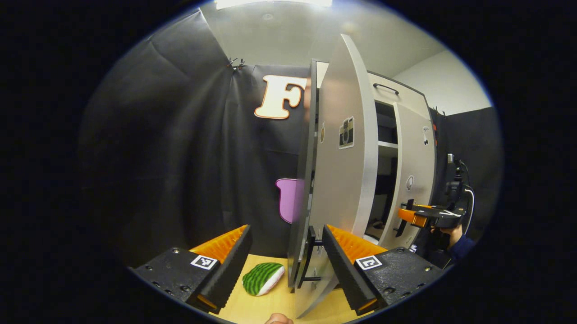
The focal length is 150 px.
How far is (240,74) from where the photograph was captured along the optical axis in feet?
2.247

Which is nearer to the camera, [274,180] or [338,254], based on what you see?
[338,254]

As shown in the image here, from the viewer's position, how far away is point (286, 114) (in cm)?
69.7

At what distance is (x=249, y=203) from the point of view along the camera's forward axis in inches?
30.44

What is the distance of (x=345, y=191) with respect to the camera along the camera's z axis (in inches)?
5.97

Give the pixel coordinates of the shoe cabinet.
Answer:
(406,97)

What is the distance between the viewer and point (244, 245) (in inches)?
4.23

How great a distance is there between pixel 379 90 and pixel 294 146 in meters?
0.504

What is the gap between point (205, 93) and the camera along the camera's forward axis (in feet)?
1.488

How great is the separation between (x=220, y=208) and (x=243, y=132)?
47.5cm

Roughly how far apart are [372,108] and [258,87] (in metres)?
0.771

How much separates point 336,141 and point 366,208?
0.403ft

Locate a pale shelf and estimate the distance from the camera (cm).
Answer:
(388, 144), 38.6 cm

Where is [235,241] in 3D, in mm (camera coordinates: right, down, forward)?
(-48, 79, 104)

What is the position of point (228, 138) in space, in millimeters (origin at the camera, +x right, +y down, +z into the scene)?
(-317, -152, 695)

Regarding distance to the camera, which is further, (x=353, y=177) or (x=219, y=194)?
(x=219, y=194)

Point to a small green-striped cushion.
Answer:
[263,278]

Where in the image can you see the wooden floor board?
(270, 306)

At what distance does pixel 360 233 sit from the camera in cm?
11.0

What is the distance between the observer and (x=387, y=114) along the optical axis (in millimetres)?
444
